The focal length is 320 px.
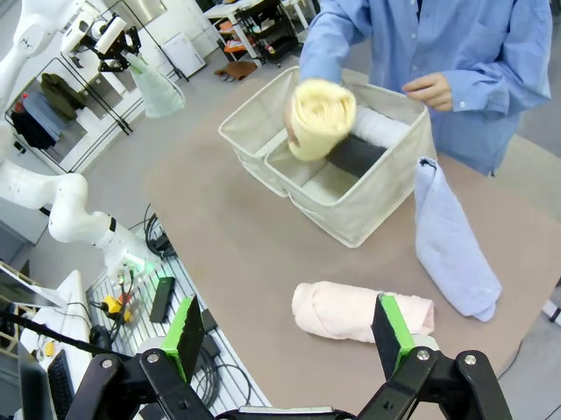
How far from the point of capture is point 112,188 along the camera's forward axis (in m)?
3.135

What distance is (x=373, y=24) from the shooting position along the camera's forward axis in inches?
23.39

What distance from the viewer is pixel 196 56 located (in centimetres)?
381.5

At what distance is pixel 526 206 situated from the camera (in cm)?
47.7

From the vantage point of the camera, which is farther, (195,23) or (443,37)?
(195,23)

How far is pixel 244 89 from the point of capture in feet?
3.740

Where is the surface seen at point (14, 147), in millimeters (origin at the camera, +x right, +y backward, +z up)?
(-3509, -3053, 916)

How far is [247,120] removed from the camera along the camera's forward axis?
819mm

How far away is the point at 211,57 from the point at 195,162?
3761 mm

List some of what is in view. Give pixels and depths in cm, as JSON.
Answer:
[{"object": "pink roll", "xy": [359, 310], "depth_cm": 45.1}, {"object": "white roll", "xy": [381, 127], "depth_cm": 58.4}, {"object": "dark grey roll", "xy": [355, 157], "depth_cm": 62.4}]

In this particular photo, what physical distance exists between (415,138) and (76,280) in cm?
131.2

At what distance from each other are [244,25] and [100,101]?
7.157 ft

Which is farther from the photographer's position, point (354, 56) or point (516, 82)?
point (354, 56)

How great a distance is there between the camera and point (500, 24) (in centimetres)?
39.8

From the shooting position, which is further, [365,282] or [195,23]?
[195,23]

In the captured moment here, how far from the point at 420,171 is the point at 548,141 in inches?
68.03

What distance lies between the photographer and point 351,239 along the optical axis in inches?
22.76

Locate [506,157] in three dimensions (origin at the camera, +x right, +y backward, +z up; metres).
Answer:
(1.265, -1.464, 0.339)
